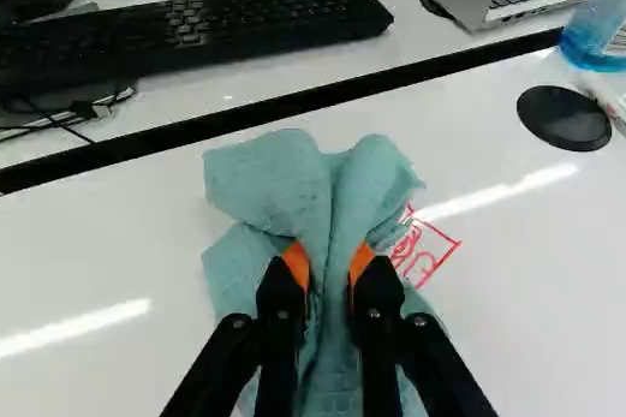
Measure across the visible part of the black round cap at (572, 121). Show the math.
Actual span ≈ 9.0 cm
Opposite edges: (517, 105), (610, 132)
Span in pixels = √((610 - 517)² + (132 - 105)²) = 97 px
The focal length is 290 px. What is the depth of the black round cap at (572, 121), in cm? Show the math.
Distance from the camera = focal length · actual span / span in pixels = 290 · 9.0 / 97 = 26.9 cm
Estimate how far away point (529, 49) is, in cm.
35.6
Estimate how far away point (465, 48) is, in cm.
33.2
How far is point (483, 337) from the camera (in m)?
0.189
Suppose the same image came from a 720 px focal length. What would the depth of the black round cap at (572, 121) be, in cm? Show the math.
Distance from the camera = focal length · actual span / span in pixels = 720 · 9.0 / 97 = 66.8 cm
